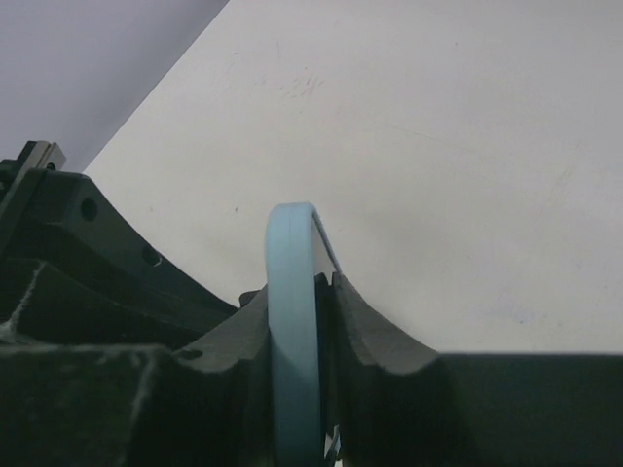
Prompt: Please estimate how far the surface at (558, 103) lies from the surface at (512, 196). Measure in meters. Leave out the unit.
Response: 0.121

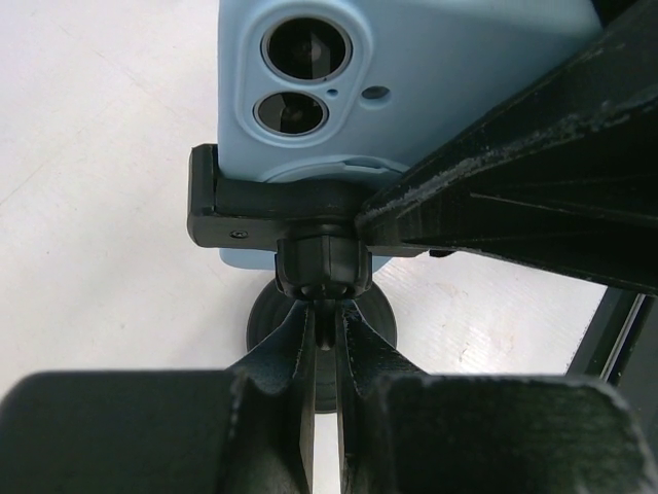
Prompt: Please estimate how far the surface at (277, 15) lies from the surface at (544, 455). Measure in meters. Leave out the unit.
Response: 0.070

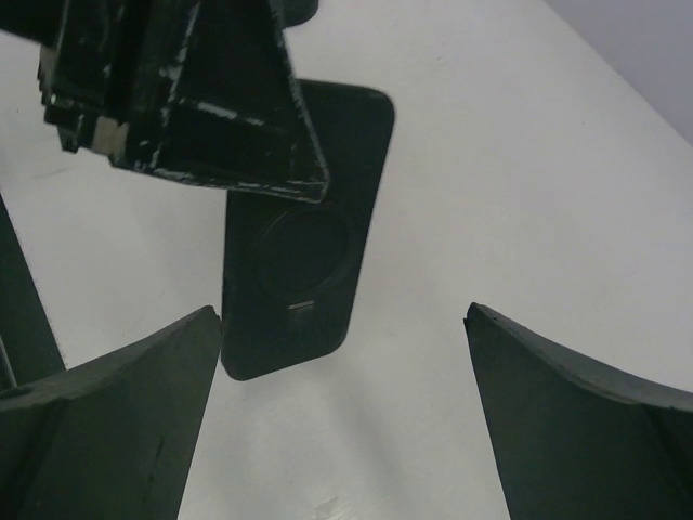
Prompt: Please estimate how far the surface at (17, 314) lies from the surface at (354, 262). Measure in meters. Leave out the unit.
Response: 0.273

